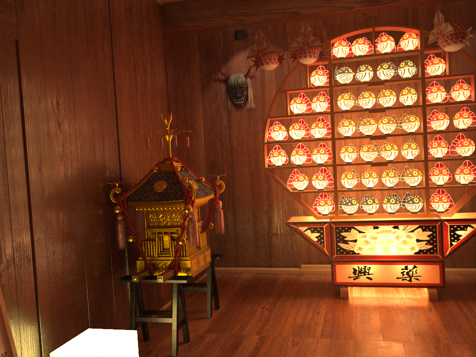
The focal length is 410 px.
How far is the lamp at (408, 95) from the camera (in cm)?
335.9
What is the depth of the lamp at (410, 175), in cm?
338.5
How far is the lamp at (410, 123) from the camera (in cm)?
336.8
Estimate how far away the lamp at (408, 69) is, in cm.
335.1
